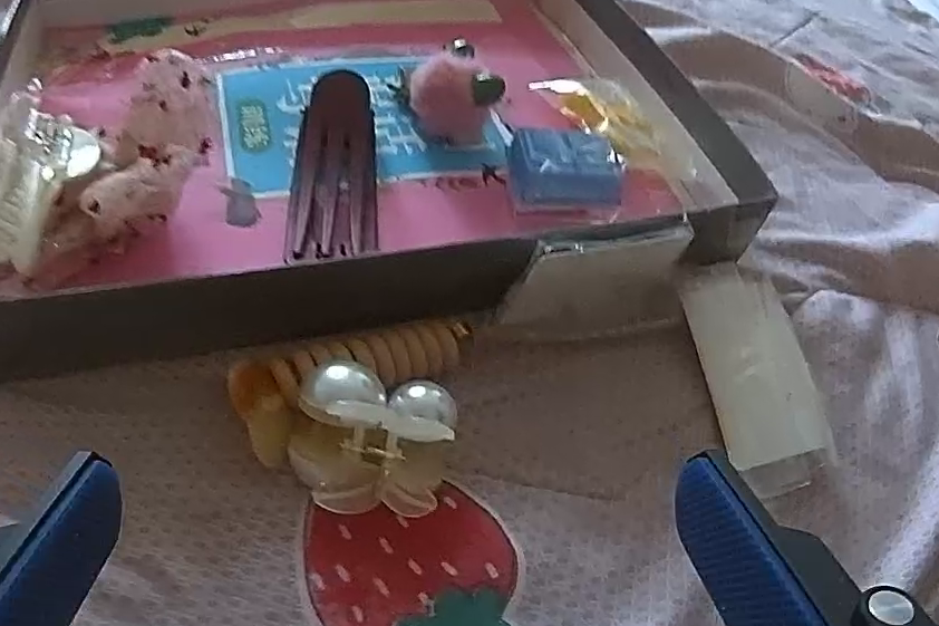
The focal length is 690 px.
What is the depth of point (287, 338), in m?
0.214
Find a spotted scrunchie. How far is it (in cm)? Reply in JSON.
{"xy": [162, 144], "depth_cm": 22.4}
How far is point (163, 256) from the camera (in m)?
0.232
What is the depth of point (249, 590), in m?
0.162
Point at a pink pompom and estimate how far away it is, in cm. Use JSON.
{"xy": [452, 98], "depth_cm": 27.1}
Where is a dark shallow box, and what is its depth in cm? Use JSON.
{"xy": [216, 331], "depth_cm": 20.2}
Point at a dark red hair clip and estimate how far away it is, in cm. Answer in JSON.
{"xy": [334, 165], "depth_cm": 26.0}
